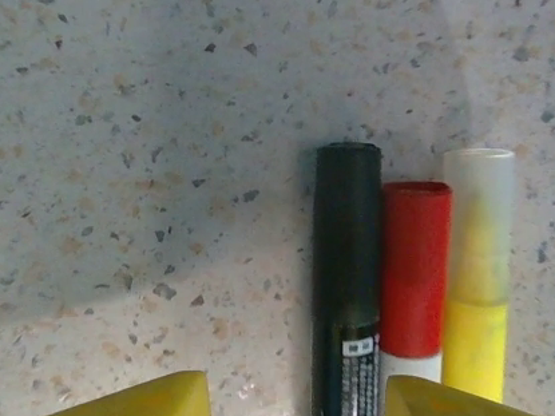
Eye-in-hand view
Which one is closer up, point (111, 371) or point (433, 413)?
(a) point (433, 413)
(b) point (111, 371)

a

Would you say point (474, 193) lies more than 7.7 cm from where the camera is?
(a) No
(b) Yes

b

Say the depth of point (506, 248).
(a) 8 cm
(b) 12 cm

b

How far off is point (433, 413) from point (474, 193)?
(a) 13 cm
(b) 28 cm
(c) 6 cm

c

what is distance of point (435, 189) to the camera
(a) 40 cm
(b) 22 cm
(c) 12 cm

c

